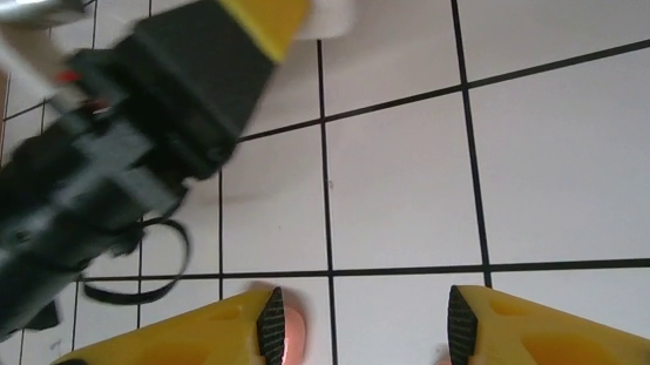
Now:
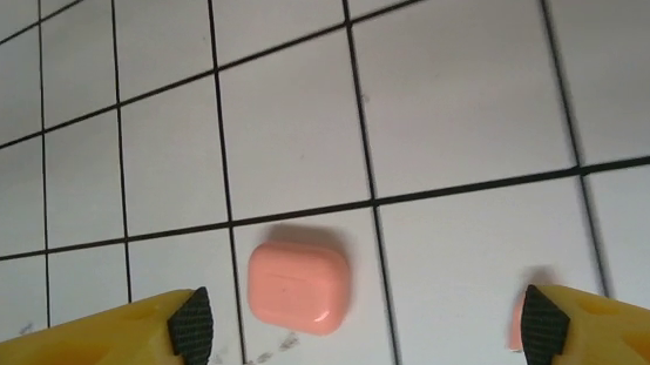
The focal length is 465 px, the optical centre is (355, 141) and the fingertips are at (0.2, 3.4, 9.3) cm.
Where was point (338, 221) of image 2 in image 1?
[301, 285]
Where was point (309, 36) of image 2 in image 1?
[291, 127]
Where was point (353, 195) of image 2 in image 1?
[315, 265]
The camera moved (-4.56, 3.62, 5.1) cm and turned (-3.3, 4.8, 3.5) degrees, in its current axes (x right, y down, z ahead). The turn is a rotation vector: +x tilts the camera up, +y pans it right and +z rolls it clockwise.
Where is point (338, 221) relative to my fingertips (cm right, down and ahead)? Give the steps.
Match in image 1: (301, 285)
Lens distortion: small
Without the rotation = (301, 285) rotated by (3.3, -4.8, -3.5) degrees = (270, 262)
Shift in x = 270 − 338 = -68 px
Pixels from centre = 270 − 355 = -85 px
Depth = (focal length × move right − pixels from centre × move ahead) / shift = (465 × (-4.56) − (-85) × 5.1) / (-68) = (-2120.4 − (-433.5)) / (-68) = -1686.9 / (-68) = 24.8 cm
Right of the camera = (x − centre x) × depth / focal length = (338 − 355) × 24.8 / 465 = -0.9 cm
Down from the camera = (y − centre y) × depth / focal length = (221 − 141) × 24.8 / 465 = 4.3 cm
Offset = (right, down, depth) − fingertips = (-0.9, 4.3, 24.8) − (0.2, 3.4, 9.3) = (-1.1, 0.9, 15.5) cm
Between the fingers? no
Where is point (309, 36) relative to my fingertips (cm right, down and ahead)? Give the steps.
Match in image 1: (291, 127)
Lens distortion: small
Without the rotation = (291, 127) rotated by (3.3, -4.8, -3.5) degrees = (249, 105)
Shift in y = 105 − 36 = 69 px
Pixels from centre = 105 − 141 = -36 px
Depth = (focal length × move down − pixels from centre × move ahead) / shift = (465 × 3.62 − (-36) × 5.1) / 69 = (1683.3 − (-183.6)) / 69 = 1866.9 / 69 = 27.1 cm
Right of the camera = (x − centre x) × depth / focal length = (309 − 355) × 27.1 / 465 = -2.7 cm
Down from the camera = (y − centre y) × depth / focal length = (36 − 141) × 27.1 / 465 = -6.1 cm
Offset = (right, down, depth) − fingertips = (-2.7, -6.1, 27.1) − (0.2, 3.4, 9.3) = (-2.9, -9.5, 17.8) cm
Between the fingers? no
